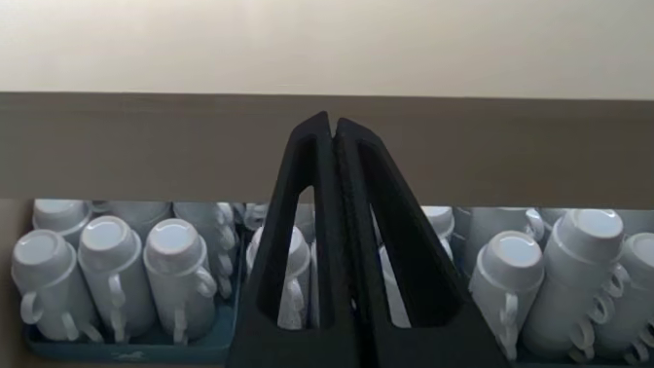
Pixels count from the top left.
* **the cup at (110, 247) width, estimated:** 7 centimeters
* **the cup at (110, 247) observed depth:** 73 centimeters
